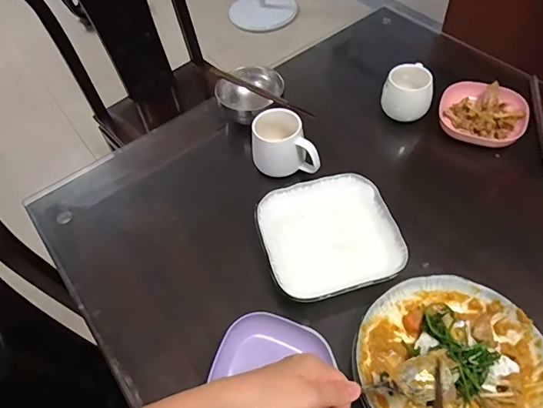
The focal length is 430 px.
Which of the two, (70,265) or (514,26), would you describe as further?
(514,26)

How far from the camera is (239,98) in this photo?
85.7cm

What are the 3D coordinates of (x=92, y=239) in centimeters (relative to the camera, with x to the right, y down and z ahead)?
(-29.9, 5.8, 72.4)

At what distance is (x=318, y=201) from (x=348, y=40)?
52.3 cm

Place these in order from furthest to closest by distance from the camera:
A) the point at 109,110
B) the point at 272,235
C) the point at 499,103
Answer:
the point at 109,110 > the point at 499,103 > the point at 272,235

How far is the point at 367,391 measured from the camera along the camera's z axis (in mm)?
510

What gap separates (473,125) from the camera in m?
0.788

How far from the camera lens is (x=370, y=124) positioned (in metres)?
0.861

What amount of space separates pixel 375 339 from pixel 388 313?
41mm

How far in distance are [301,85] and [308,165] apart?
38.5cm

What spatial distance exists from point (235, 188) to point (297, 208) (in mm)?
130

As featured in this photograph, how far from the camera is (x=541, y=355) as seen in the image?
1.677 ft

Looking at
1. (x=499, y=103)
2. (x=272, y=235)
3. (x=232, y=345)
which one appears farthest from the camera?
(x=499, y=103)

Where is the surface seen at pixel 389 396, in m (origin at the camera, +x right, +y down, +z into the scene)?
(0.141, 0.229, 0.518)

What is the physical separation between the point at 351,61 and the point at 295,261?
643mm

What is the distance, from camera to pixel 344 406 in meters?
0.387

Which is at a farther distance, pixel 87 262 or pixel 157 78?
pixel 157 78

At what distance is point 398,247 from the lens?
63.1 cm

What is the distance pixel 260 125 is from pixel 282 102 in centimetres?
8.5

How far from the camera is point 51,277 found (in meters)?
0.806

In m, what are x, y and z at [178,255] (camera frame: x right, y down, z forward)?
(-0.152, 0.084, 0.713)

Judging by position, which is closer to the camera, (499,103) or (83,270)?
(83,270)

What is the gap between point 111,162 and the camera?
81.4 centimetres
